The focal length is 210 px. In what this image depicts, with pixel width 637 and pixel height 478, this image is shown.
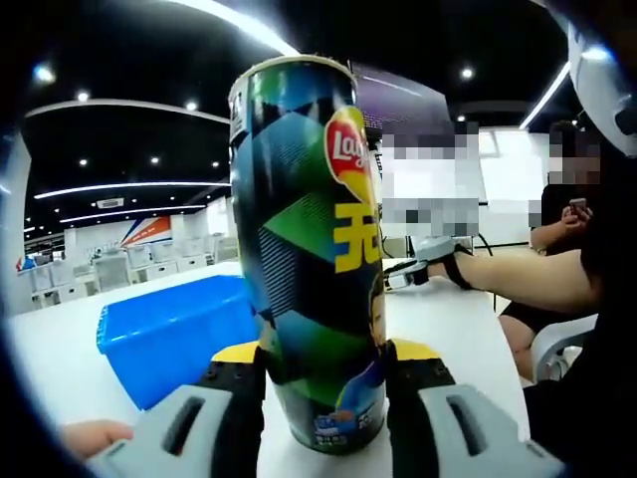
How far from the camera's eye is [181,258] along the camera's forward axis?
2.028 meters

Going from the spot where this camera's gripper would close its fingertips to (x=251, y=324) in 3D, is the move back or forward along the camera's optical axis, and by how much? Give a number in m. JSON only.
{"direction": "forward", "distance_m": 0.091}

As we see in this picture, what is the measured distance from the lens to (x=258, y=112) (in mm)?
62

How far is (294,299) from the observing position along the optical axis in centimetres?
6.7

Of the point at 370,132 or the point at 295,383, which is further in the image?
the point at 370,132

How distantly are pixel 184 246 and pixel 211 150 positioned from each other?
247.3 cm

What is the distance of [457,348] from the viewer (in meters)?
0.161

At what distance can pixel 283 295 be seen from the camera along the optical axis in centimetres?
6.8

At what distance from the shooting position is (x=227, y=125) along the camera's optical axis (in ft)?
9.635

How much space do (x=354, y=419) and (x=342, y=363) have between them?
3.9 centimetres

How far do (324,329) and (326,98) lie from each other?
83 millimetres

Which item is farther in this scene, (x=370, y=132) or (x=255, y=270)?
(x=370, y=132)

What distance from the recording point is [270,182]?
64 millimetres

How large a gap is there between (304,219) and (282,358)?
0.176 feet

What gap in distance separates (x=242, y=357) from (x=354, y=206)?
3.38 inches

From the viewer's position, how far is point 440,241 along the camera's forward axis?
12.47 inches

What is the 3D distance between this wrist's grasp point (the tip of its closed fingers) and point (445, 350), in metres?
0.139

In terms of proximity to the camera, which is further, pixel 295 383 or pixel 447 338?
pixel 447 338

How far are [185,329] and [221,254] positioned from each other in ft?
8.805

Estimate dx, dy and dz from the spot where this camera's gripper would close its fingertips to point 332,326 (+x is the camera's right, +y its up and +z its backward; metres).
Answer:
(0.005, 0.022, 0.056)

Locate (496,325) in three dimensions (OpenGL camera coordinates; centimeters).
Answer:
(19.5, -9.5, -16.8)

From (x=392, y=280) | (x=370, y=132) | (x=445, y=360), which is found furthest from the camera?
(x=370, y=132)

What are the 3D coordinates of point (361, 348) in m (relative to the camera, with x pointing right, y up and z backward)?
(0.014, -0.040, -0.072)

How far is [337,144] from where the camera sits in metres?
0.068

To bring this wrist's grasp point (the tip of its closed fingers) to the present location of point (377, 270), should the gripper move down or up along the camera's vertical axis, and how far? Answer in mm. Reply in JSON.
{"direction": "up", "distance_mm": 40}

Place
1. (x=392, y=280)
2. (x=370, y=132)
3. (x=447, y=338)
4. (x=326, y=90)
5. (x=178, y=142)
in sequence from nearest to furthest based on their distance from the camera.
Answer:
(x=326, y=90) → (x=447, y=338) → (x=392, y=280) → (x=370, y=132) → (x=178, y=142)

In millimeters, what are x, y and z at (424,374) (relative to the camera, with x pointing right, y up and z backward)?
(40, -53, -66)
